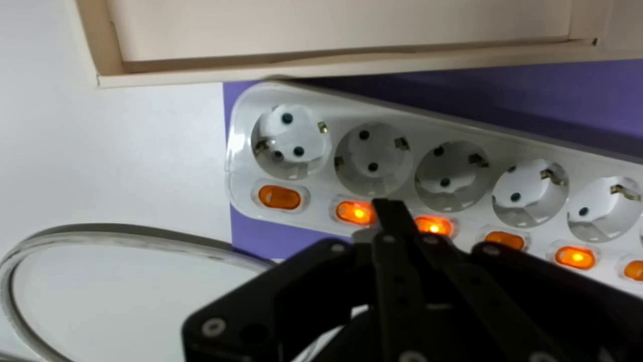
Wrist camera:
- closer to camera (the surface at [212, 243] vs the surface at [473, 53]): the surface at [473, 53]
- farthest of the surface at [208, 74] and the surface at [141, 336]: the surface at [141, 336]
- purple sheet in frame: true
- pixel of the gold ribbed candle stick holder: gold ribbed candle stick holder not found
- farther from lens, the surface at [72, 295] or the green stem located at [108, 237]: no green stem in view
